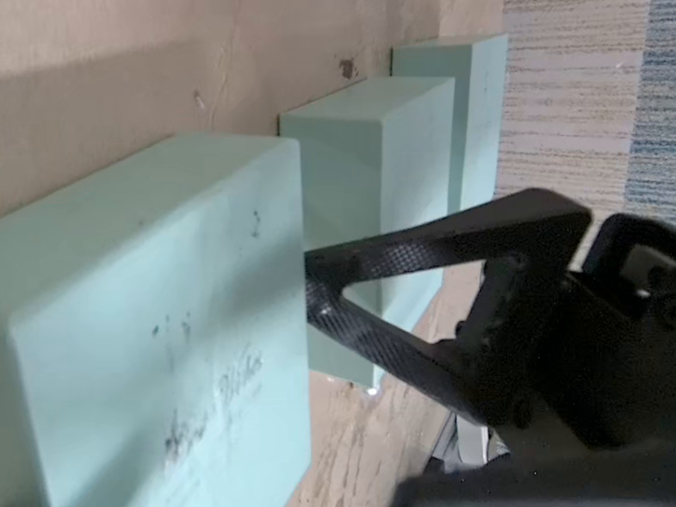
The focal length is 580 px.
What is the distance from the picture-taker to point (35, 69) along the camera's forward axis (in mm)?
102

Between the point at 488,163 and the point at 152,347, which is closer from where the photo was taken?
the point at 152,347

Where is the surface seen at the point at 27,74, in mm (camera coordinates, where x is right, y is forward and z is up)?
(-60, 101, 33)

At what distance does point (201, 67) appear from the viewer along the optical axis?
15.4cm

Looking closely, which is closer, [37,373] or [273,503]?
[37,373]

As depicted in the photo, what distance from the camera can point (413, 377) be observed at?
18.2 cm

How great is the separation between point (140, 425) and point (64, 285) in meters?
0.030

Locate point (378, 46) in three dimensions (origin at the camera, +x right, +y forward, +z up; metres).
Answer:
(0.016, 0.278, 0.089)

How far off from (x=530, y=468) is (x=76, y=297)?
0.081 m

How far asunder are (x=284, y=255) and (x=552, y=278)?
0.081 meters

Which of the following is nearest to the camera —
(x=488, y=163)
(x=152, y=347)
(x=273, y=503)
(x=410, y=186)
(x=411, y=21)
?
(x=152, y=347)

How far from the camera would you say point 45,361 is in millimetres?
73

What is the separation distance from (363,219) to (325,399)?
112mm

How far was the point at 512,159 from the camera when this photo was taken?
0.641 m

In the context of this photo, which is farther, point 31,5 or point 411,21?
point 411,21

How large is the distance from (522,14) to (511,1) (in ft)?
0.049

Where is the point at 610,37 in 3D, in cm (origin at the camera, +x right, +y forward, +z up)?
(21.9, 58.3, 17.6)

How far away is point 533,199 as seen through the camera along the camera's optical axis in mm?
187

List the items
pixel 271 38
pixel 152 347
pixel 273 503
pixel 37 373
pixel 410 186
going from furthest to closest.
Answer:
pixel 410 186 > pixel 271 38 > pixel 273 503 > pixel 152 347 > pixel 37 373

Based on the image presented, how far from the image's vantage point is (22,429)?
2.88 inches

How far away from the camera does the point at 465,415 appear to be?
194mm

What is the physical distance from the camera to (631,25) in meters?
0.576

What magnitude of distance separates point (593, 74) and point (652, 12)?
0.057 meters
